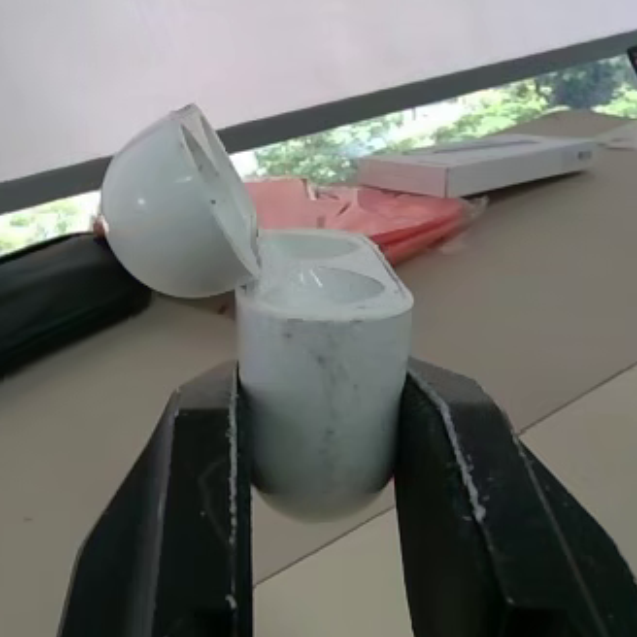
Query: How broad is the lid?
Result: 0.017 metres
